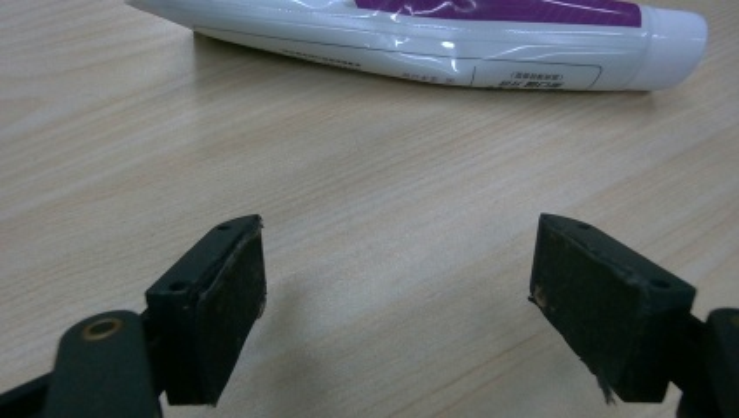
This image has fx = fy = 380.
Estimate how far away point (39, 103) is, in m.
0.148
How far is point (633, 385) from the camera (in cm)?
6.5
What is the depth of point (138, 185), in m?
0.133
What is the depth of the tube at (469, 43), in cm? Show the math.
Actual size ≈ 18.3 cm
Endpoints: (218, 39), (704, 47)
Size in the image = sqrt((704 - 218)^2 + (47 - 39)^2) = 486 px
Distance = focal length * actual size / size in the image = 380 * 18.3 / 486 = 14.3 cm
